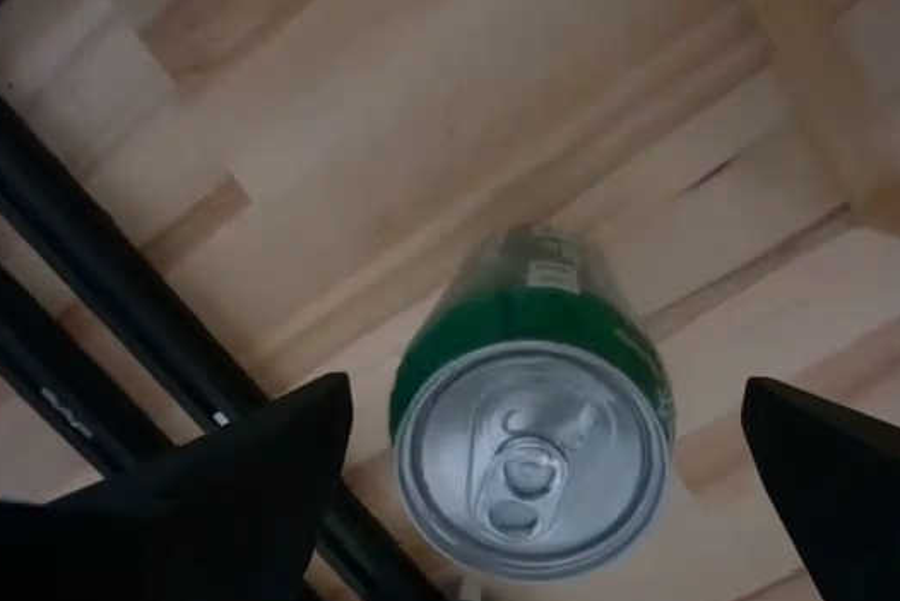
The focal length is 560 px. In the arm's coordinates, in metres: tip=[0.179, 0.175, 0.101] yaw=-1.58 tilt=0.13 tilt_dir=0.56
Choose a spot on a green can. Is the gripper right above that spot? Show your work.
Green can: pixel (532, 430)
Where the gripper would land: (562, 406)
Gap right in the image ≈ -0.006 m
Gap up in the image ≈ -0.003 m
Image right, in the arm's axes = (cos(yaw), sin(yaw)) = (cos(-1.58), sin(-1.58)) = (-0.009, -1.000)
Image up, in the arm's axes = (-sin(yaw), cos(yaw)) = (1.000, -0.009)
Move = gap right × image right + gap up × image up = -0.006 × (-0.009, -1.000) + (-0.003) × (1.000, -0.009) = (-0.003, 0.006) m
New position = tip + move = (0.179, 0.175) + (-0.003, 0.006) = (0.176, 0.181) m
Distance to move = √((-0.003)² + 0.006²) = 0.007 m
Lined up (within 0.02 m)? 0.007 < 0.02, so yes
